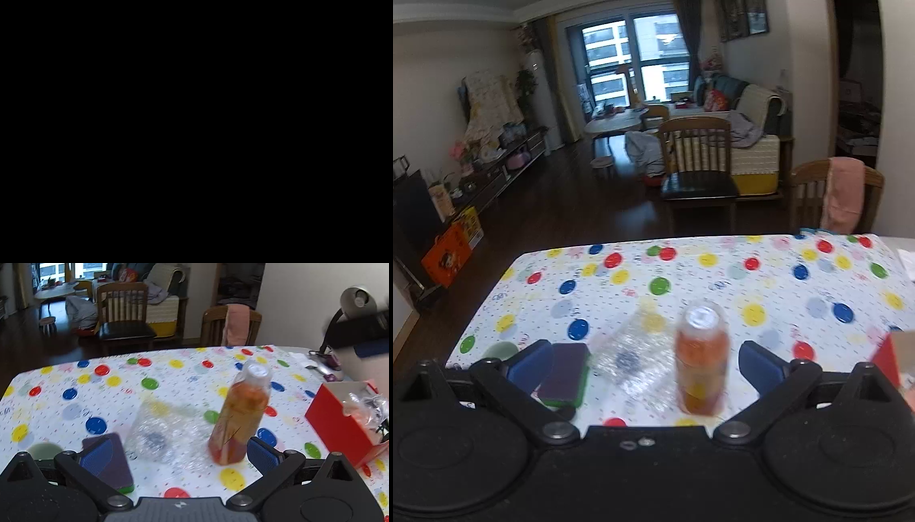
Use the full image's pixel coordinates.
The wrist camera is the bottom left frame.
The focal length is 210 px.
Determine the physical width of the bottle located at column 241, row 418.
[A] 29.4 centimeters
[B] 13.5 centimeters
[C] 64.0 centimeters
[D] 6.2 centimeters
[D]
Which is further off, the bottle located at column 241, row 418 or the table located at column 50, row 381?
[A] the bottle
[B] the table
[B]
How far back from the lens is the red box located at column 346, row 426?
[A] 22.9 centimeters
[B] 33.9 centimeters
[B]
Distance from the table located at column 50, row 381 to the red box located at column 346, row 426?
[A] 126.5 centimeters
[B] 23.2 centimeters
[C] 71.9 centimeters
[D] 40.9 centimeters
[C]
